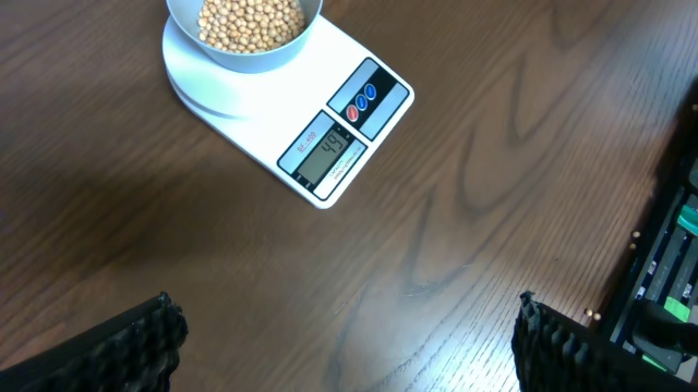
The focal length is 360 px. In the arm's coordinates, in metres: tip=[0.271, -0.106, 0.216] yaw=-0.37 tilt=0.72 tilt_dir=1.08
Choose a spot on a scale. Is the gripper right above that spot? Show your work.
Scale: at (309, 114)
Going straight down, the gripper lands at: (322, 298)
Error right in the picture: about -0.018 m
Error up in the picture: about 0.162 m
Picture right, in the arm's axes = (cos(yaw), sin(yaw)) = (cos(-0.37), sin(-0.37)) = (0.932, -0.362)
Picture up, in the arm's axes = (-sin(yaw), cos(yaw)) = (0.362, 0.932)
Move = error right * picture right + error up * picture up = -0.018 * (0.932, -0.362) + 0.162 * (0.362, 0.932) = (0.042, 0.158) m
New position = tip + move = (0.271, -0.106) + (0.042, 0.158) = (0.313, 0.052) m
Length of the move = sqrt(0.042^2 + 0.158^2) = 0.163 m
Lined up (within 0.02 m)? 0.163 >= 0.02, so no
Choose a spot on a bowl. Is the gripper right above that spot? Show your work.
Bowl: at (248, 63)
Going straight down, the gripper lands at: (322, 298)
Error right in the picture: about -0.067 m
Error up in the picture: about 0.181 m
Picture right, in the arm's axes = (cos(yaw), sin(yaw)) = (cos(-0.37), sin(-0.37)) = (0.932, -0.362)
Picture up, in the arm's axes = (-sin(yaw), cos(yaw)) = (0.362, 0.932)
Move = error right * picture right + error up * picture up = -0.067 * (0.932, -0.362) + 0.181 * (0.362, 0.932) = (0.003, 0.193) m
New position = tip + move = (0.271, -0.106) + (0.003, 0.193) = (0.274, 0.087) m
Length of the move = sqrt(0.003^2 + 0.193^2) = 0.193 m
Lined up (within 0.02 m)? 0.193 >= 0.02, so no
